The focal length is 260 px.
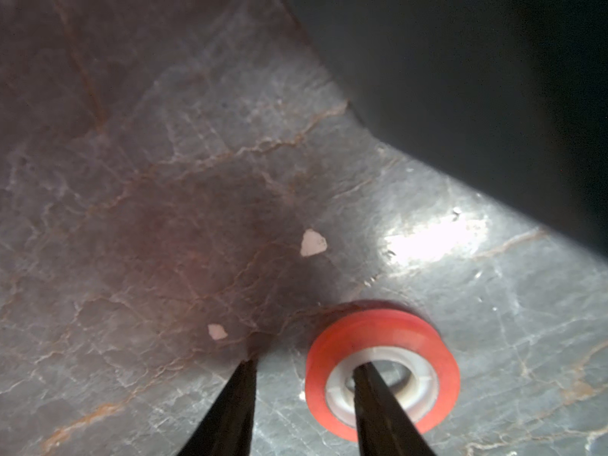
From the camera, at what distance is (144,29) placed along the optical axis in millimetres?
62

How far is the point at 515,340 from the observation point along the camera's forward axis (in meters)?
0.090

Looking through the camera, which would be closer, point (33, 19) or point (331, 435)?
point (33, 19)

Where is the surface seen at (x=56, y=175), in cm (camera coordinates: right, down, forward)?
(-7.4, -1.5, 7.6)

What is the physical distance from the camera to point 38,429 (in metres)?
0.118

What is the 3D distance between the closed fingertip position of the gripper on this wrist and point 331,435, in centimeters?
3.9

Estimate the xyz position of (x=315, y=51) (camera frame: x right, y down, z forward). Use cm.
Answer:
(0.3, -4.1, 6.2)

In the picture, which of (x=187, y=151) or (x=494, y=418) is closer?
(x=187, y=151)

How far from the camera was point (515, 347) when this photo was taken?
0.297 feet

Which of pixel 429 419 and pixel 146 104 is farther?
pixel 429 419

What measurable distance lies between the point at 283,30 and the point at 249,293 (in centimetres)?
7.2

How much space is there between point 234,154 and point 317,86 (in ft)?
0.091

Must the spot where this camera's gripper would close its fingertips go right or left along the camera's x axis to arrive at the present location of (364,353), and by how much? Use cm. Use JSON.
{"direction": "right", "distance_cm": 2.0}

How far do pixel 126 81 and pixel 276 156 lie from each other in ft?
0.139

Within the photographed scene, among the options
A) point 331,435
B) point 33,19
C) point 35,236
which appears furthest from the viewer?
point 331,435

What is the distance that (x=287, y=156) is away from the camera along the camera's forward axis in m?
0.072

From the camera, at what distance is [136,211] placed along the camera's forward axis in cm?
7.9

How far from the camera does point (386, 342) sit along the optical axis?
0.085m

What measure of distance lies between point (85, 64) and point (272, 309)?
84 millimetres

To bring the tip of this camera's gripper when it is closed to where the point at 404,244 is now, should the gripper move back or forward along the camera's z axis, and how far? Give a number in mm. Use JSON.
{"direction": "back", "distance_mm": 17}

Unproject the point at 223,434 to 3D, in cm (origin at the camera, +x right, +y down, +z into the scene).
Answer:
(-2.0, 4.7, 6.3)

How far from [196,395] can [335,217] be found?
3.60 inches

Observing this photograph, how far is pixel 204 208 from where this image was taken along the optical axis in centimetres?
7.8

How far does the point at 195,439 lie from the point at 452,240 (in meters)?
0.085

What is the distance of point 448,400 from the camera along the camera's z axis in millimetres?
93

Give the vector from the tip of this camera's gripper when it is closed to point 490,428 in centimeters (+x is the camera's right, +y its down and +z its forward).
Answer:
(7.6, 2.8, 1.0)

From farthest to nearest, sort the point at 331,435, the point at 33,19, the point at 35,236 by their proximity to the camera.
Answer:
the point at 331,435, the point at 35,236, the point at 33,19
